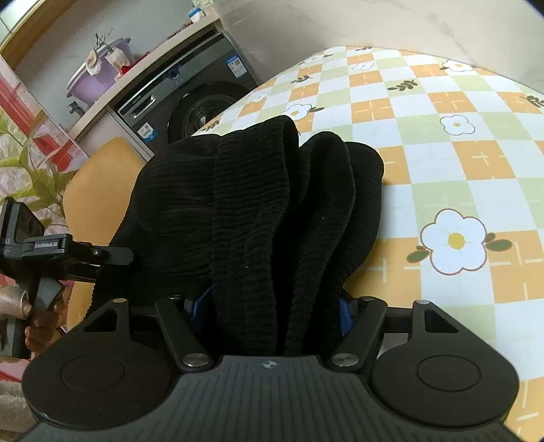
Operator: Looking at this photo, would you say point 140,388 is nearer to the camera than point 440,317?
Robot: yes
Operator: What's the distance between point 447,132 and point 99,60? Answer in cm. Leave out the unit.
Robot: 137.8
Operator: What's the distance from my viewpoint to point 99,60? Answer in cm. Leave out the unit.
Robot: 82.2
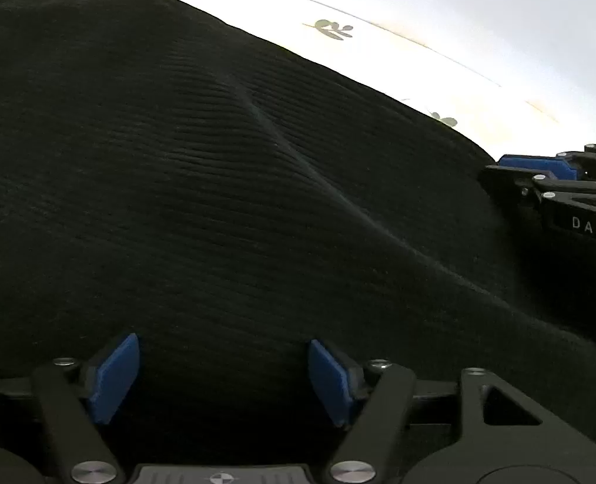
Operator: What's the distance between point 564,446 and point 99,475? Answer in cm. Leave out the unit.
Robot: 8.1
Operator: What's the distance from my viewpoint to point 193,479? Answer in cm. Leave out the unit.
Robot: 5.9
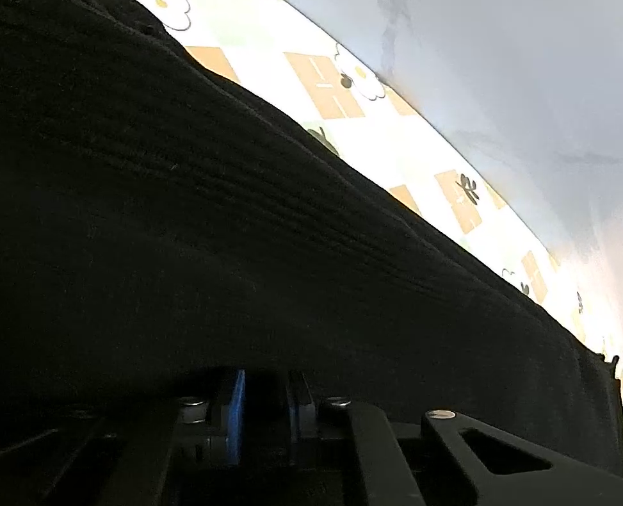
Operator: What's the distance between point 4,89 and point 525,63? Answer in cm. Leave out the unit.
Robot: 44.5
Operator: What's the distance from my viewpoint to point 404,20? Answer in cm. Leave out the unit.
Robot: 39.1
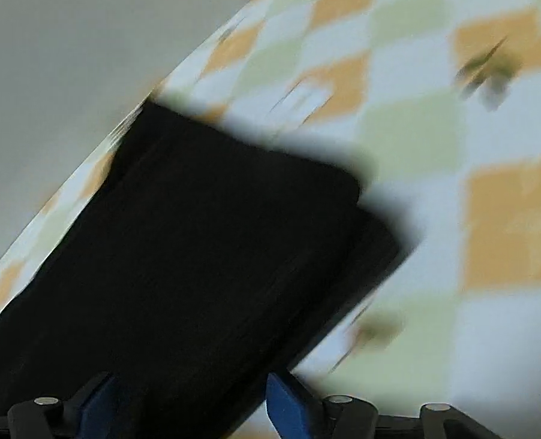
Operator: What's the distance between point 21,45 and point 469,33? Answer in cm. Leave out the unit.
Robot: 36.7
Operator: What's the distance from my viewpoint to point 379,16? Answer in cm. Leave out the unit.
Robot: 27.6
